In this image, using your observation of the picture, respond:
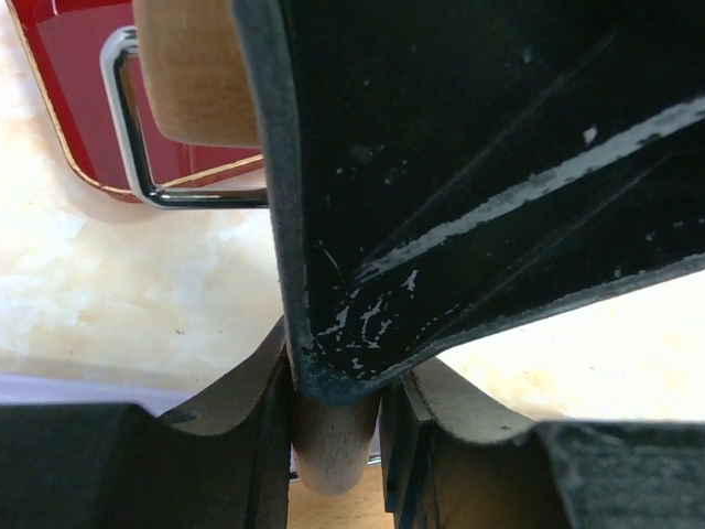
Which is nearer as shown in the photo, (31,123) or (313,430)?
(313,430)

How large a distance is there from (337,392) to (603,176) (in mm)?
58

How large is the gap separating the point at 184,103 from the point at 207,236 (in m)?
0.17

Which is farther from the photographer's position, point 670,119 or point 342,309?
point 342,309

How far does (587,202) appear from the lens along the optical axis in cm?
6.3

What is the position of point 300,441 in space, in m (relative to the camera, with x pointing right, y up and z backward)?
(-0.012, -0.042, -0.112)

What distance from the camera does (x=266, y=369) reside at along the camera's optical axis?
0.326 ft

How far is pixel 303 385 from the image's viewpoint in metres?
0.09

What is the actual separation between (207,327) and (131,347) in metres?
0.03

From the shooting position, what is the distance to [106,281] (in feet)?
0.69

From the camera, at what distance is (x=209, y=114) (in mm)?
65

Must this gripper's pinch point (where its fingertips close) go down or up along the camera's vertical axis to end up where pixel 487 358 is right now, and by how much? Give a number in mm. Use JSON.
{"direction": "down", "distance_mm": 28}

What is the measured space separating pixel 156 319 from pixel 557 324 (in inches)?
7.96

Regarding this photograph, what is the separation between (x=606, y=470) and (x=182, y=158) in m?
0.24

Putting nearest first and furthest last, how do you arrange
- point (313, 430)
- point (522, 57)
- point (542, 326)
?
point (522, 57)
point (313, 430)
point (542, 326)

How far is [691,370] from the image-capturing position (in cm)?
26.2

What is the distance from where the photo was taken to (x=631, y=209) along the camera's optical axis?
6.2 cm

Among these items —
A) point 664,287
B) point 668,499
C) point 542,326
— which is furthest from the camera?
point 664,287

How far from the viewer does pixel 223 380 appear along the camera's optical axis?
9.3 centimetres

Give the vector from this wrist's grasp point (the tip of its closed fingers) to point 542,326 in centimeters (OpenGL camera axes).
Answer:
(10.3, -1.4, -10.4)

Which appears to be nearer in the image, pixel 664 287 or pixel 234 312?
pixel 234 312

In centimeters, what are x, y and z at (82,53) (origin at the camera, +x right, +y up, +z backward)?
(-14.9, 11.6, -25.7)

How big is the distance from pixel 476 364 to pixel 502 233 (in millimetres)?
182

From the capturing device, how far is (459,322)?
7.5cm

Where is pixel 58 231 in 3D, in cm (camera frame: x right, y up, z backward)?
(-13.6, 1.5, -21.6)

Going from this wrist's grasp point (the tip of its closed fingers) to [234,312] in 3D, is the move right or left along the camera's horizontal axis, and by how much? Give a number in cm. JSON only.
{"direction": "left", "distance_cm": 5.2}

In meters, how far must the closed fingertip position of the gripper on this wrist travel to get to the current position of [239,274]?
0.09
